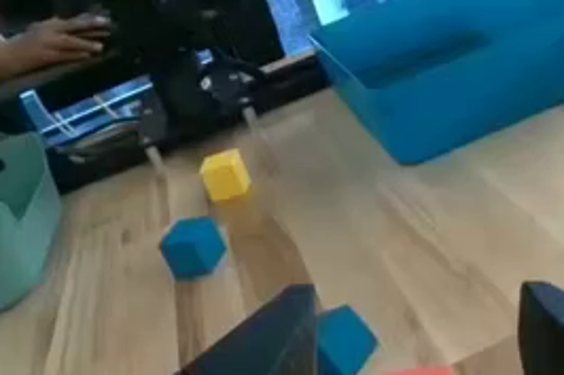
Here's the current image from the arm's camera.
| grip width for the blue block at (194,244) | 39 mm. |
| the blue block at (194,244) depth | 459 mm. |
